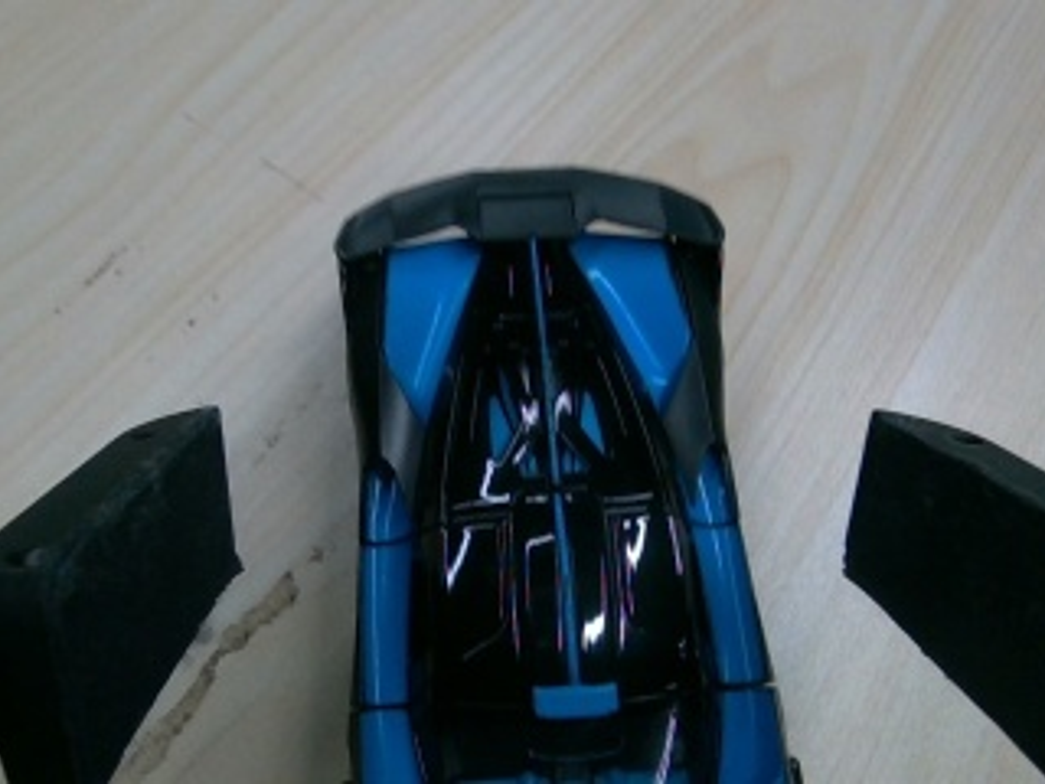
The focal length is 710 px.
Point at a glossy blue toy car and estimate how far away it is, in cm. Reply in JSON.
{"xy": [566, 661], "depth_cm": 10.1}
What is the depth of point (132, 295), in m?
0.158
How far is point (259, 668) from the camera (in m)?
0.130
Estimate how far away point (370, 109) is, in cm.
17.6
